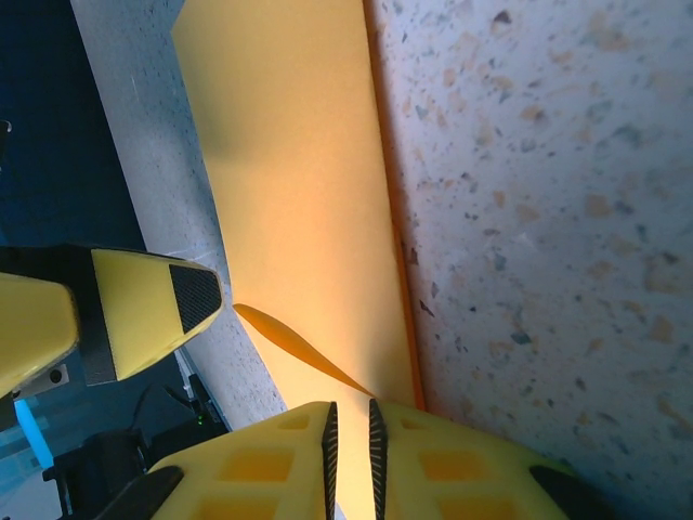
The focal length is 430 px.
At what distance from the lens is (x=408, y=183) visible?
74 millimetres

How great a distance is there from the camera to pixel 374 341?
9.1cm

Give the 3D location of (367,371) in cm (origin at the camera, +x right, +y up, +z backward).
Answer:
(0.4, -2.4, -9.6)

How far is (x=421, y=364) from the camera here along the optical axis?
87 millimetres

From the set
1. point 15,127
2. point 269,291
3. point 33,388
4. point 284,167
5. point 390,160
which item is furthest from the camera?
point 15,127

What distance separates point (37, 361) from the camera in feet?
0.297

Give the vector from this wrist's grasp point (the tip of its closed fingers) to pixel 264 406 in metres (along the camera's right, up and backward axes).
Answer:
(-0.048, -0.044, -0.142)

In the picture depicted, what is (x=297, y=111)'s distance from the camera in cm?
9.0

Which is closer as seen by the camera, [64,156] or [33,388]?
[33,388]

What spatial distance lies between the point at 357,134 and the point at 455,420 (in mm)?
58

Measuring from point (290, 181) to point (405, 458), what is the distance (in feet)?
0.214

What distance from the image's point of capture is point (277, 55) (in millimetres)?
91

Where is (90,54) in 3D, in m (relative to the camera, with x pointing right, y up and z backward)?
(-0.318, 0.259, -0.518)

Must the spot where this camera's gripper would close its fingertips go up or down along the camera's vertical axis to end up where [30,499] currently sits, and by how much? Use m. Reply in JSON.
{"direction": "down", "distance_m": 0.167}

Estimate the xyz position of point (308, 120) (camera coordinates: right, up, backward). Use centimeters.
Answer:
(-0.8, 3.0, -8.8)

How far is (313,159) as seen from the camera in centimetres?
9.0

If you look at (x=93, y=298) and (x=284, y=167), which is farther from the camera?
(x=93, y=298)

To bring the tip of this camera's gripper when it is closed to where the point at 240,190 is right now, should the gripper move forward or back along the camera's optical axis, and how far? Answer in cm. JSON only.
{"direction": "forward", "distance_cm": 3.6}

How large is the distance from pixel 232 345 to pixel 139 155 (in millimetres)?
231

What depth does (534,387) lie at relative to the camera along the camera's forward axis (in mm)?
63

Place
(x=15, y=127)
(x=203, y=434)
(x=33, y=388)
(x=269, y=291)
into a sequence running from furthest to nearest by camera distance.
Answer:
(x=15, y=127)
(x=203, y=434)
(x=33, y=388)
(x=269, y=291)

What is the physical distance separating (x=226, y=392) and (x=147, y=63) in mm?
245

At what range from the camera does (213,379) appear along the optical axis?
40.3 cm

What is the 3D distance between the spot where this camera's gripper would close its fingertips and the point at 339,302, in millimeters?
26

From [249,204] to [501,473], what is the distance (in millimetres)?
96

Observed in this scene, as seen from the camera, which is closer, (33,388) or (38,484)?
(33,388)

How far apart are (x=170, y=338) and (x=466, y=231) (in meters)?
0.149
